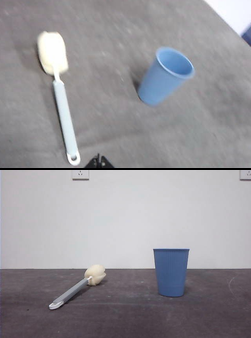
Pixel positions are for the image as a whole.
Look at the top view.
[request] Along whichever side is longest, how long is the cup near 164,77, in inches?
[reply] It's about 4.9 in long.
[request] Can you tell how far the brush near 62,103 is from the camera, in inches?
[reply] The camera is 16.3 in from the brush near 62,103.
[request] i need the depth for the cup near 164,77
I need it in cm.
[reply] That's 43.6 cm.
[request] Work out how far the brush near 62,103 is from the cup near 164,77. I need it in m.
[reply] About 0.196 m, straight-line.
